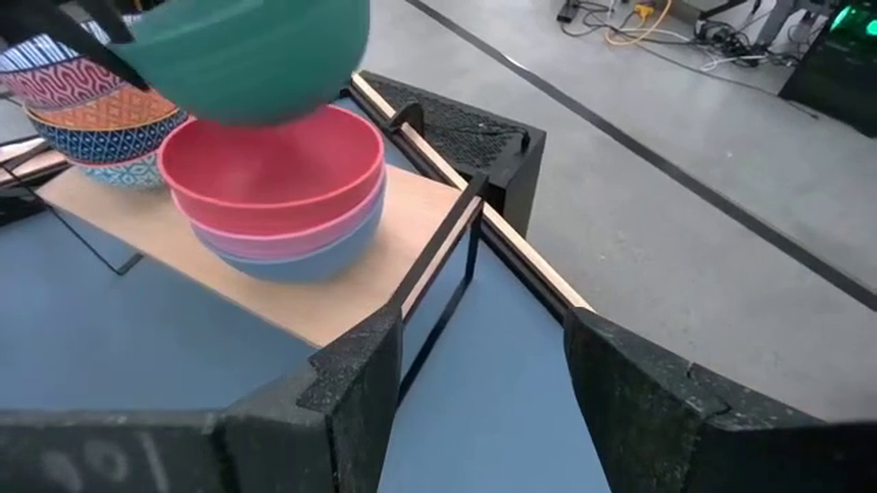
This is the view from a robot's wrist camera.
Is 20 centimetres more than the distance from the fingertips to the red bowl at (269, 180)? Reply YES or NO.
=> NO
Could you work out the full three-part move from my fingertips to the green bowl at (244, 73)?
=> 10.9 centimetres to the left, 6.2 centimetres up and 13.7 centimetres forward
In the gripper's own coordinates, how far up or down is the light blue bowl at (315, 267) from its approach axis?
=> 7.1 centimetres down
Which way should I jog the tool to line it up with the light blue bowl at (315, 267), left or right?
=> Left
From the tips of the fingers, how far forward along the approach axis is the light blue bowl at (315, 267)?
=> Approx. 20.7 centimetres
